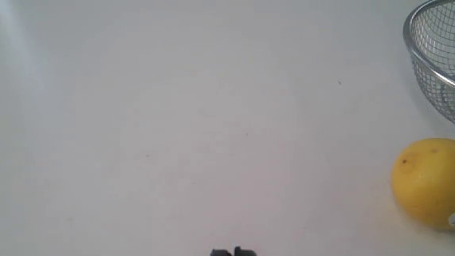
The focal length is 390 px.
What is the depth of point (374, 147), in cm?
32.8
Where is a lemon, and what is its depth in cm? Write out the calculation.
Position in the image: (438, 182)
Opposite edges: (437, 138), (437, 230)
Size in the image = 230 - 138 = 92 px
True size ≈ 5.8 cm
Depth = focal length · true size / size in the image = 390 · 5.8 / 92 = 24.6 cm
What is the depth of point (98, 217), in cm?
27.7
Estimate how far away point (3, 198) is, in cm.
29.0
